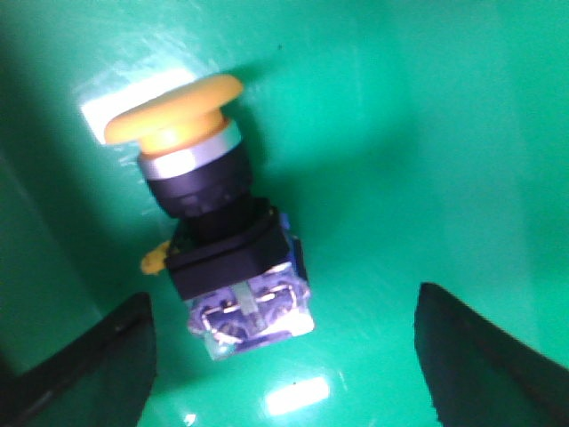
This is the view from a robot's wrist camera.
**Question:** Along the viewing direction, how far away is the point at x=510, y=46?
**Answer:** 141mm.

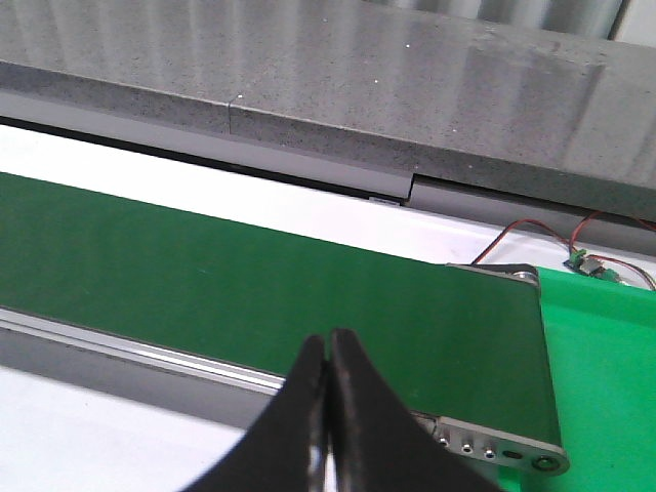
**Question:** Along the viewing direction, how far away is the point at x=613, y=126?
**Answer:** 652mm.

